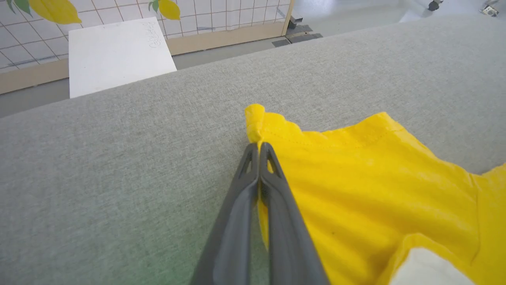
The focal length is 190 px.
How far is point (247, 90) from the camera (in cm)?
14.6
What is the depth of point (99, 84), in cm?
40.0
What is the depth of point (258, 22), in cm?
69.3
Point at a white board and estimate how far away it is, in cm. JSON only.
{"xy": [115, 56], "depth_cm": 44.2}
